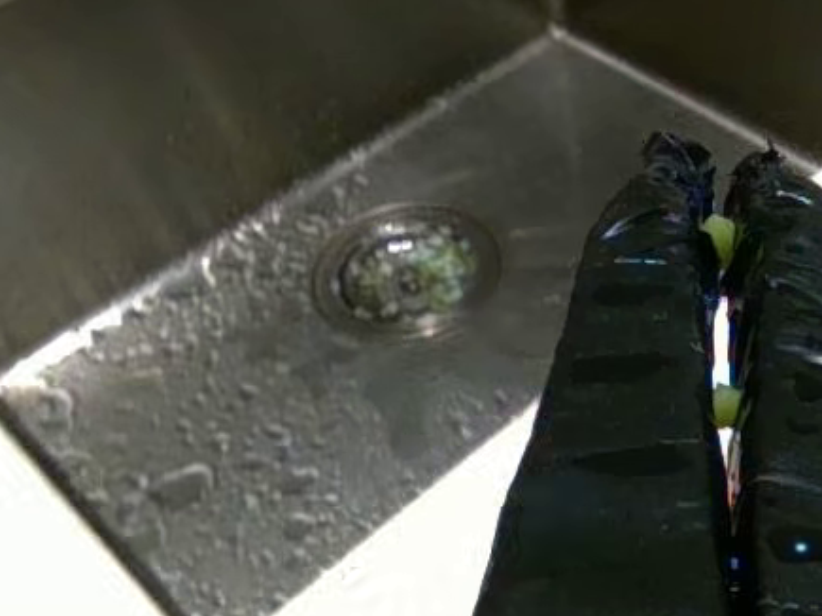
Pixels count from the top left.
[request] Width across the round drain at (x=411, y=257), please. I need it in cm.
[reply] 11.0
[request] How much distance separates the camera from the round drain at (x=411, y=257)? I need it in cm.
[reply] 76.0
